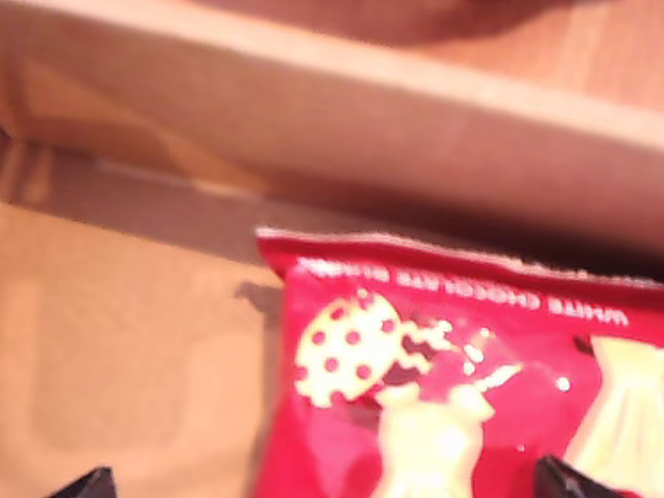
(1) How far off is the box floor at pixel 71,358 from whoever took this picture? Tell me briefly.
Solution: About 17.3 centimetres from the camera.
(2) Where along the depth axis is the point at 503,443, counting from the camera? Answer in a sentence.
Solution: Its depth is about 14.1 centimetres.
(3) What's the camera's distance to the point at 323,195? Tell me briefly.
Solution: Around 17.3 centimetres.
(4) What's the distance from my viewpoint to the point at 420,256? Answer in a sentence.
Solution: I'd estimate 14.9 centimetres.
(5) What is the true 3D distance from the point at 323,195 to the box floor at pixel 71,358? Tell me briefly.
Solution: Looks like 6.6 centimetres.
